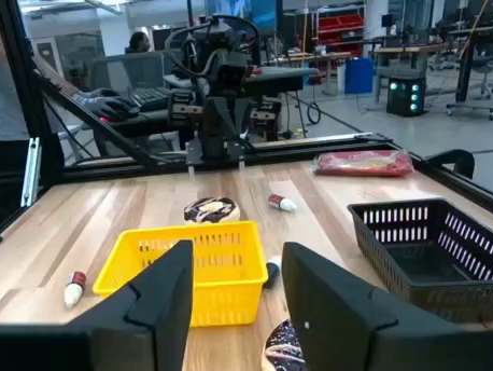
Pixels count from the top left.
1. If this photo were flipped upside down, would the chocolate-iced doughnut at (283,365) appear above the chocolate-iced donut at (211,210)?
yes
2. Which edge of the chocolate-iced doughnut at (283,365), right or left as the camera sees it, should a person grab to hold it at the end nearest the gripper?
left
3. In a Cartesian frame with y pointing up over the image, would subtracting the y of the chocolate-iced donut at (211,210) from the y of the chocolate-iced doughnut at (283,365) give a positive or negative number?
negative
